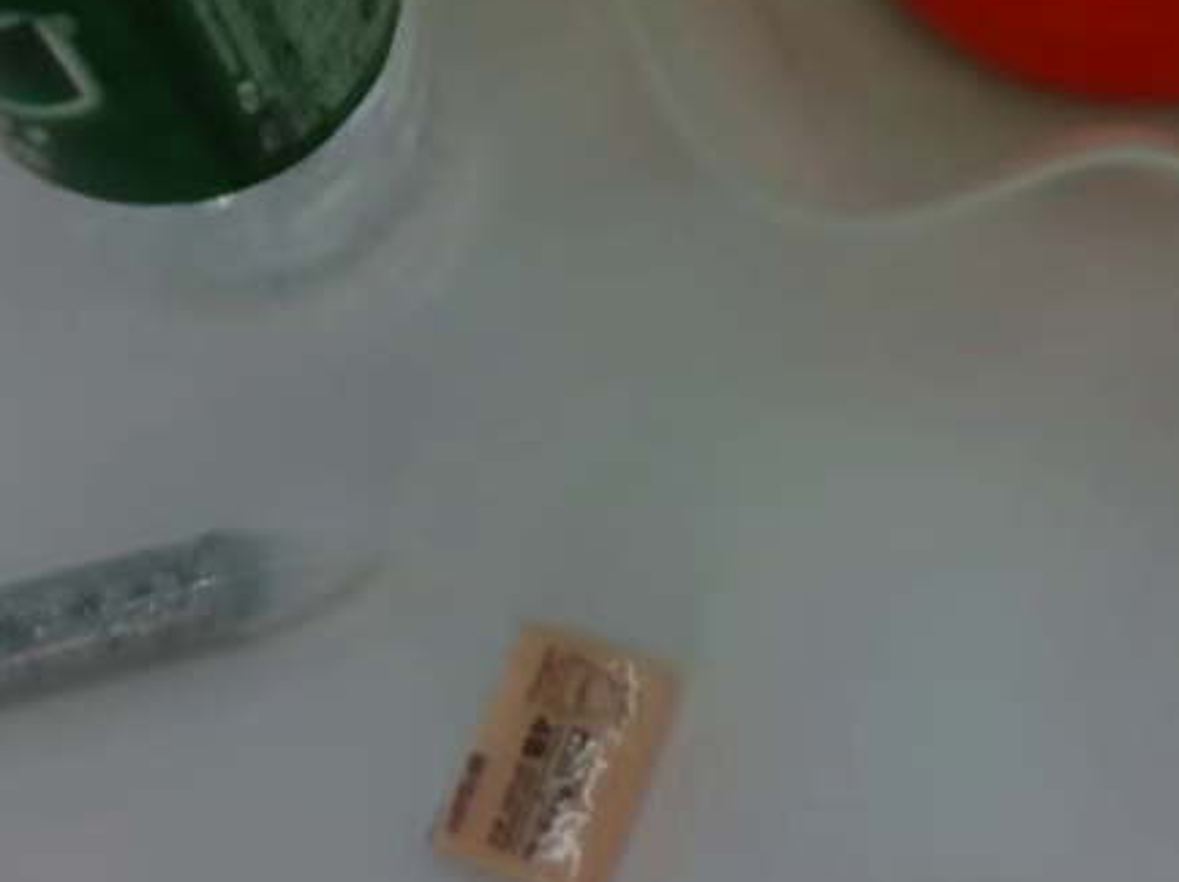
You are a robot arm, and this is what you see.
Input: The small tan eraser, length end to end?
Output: 1.3 in.
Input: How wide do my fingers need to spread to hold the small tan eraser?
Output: 0.9 in.
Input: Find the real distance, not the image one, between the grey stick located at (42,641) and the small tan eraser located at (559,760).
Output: 2.7 in.
